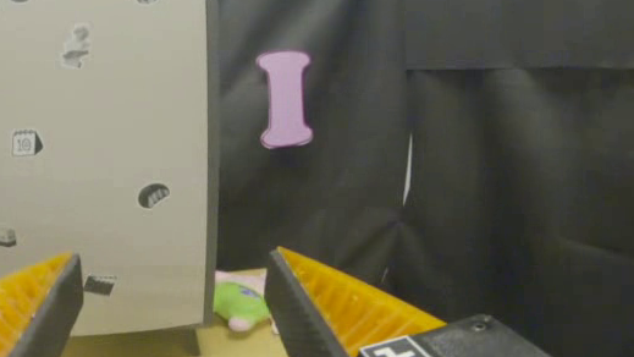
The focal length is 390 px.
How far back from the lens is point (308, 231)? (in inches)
51.0 inches

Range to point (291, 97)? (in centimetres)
113.6 centimetres

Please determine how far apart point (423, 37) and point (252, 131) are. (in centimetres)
66.4 centimetres

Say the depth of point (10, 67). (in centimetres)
35.5 centimetres

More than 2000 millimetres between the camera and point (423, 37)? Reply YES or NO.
NO

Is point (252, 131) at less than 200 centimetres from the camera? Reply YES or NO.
YES

